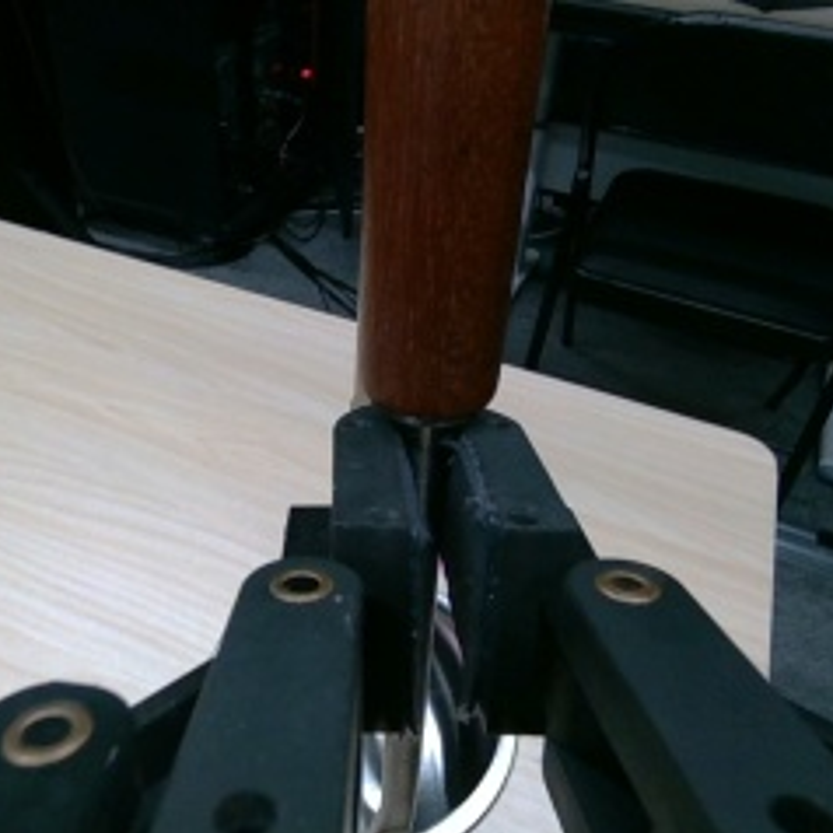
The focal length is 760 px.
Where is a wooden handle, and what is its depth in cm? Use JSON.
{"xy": [453, 47], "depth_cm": 7.5}
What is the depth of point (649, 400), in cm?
153.4
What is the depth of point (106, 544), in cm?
42.4
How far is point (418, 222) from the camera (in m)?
0.084
